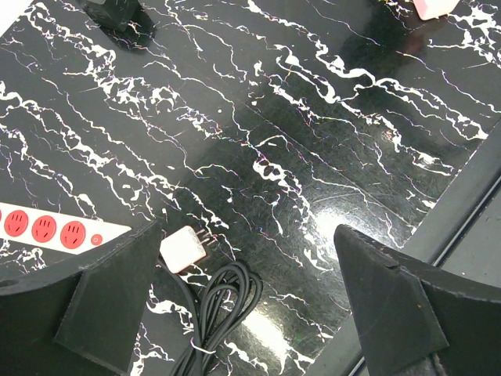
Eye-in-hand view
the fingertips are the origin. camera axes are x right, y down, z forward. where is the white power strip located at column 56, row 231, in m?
-0.251, 0.033, 0.243

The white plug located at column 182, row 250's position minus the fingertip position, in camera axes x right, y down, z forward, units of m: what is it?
-0.081, 0.051, 0.214

